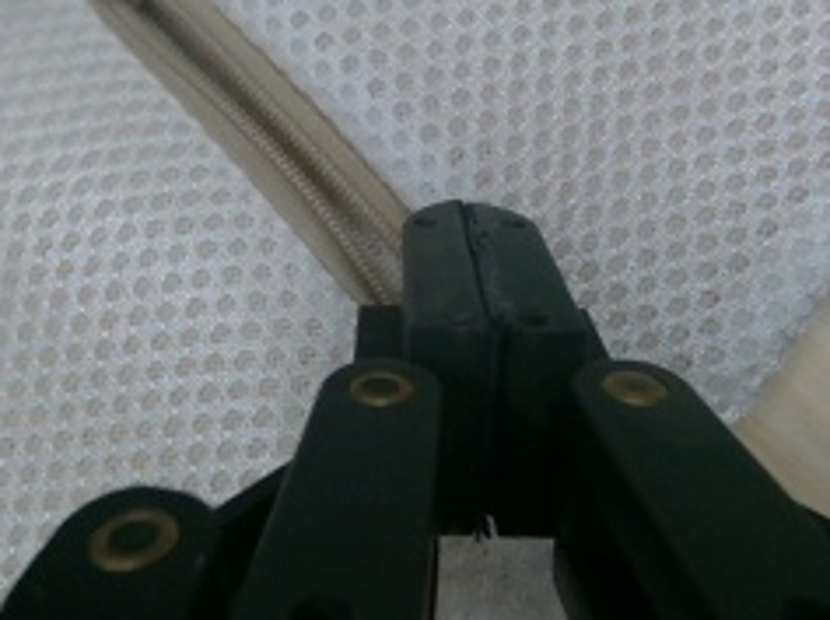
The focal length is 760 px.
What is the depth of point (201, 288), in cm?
11.7
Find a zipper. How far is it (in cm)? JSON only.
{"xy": [218, 68], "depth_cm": 12.4}
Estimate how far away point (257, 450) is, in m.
0.095
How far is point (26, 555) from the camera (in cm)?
11.2
